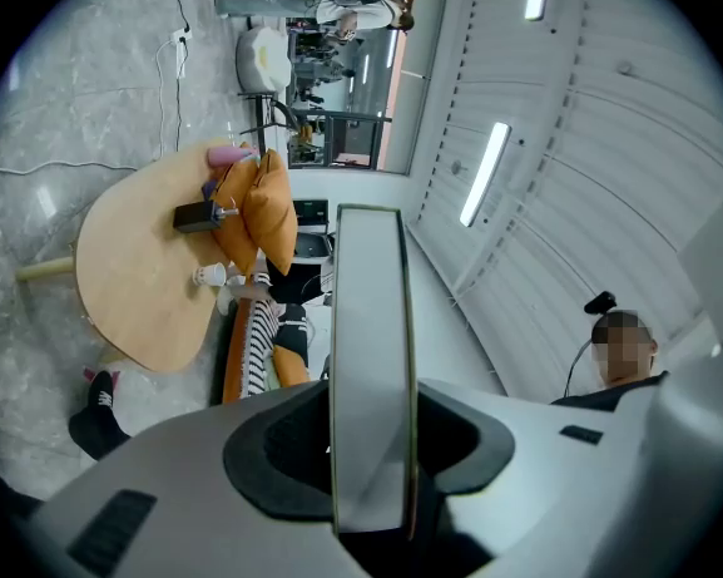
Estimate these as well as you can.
Camera distance of the surface at column 343, row 186 (m)? Answer in a sentence. Answer: It's roughly 3.02 meters from the lens.
distance from the surface at column 486, row 237 to the surface at column 227, row 164 (m)? Tell me briefly. Answer: Close to 2.34 meters.
Please tell me whether the surface at column 471, row 290 or the surface at column 345, row 246 is farther from the camera. Answer in a sentence. Answer: That's the surface at column 471, row 290.
How far apart are the surface at column 429, row 289 and the surface at column 343, row 186 in real space, point to point (m)? Tell me briefly. Answer: 2.22 meters or so.
Depth to the surface at column 429, row 289, please. Give it in m. Tell me briefly. Answer: About 2.70 meters.
